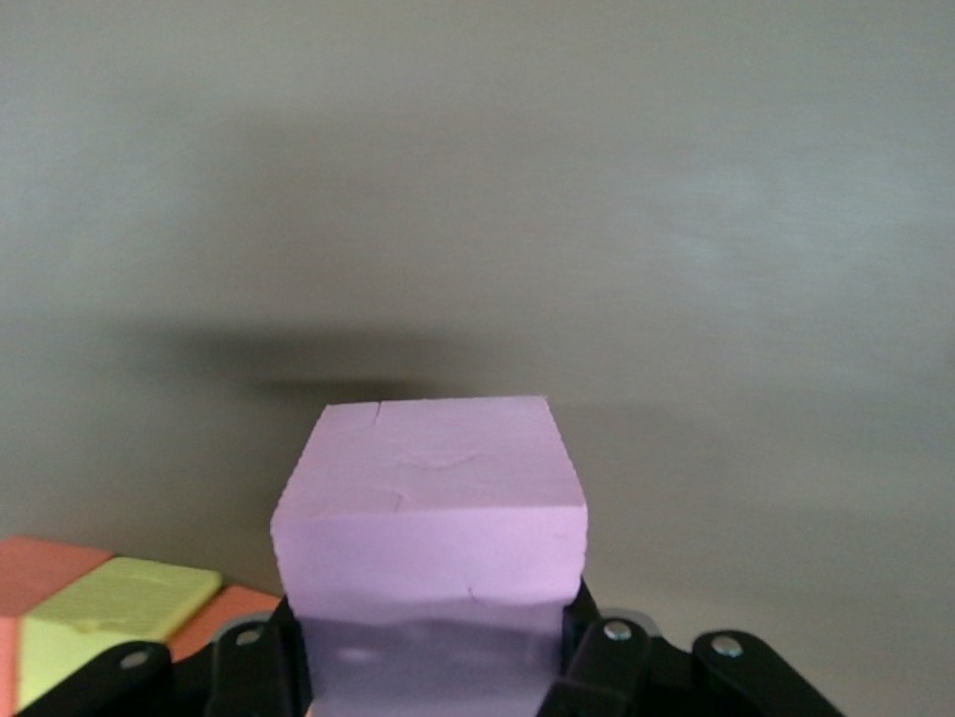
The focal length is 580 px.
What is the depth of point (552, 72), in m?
0.25
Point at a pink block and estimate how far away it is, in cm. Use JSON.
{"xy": [429, 522], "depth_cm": 11.4}
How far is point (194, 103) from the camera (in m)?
0.27
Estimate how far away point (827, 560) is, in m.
0.27
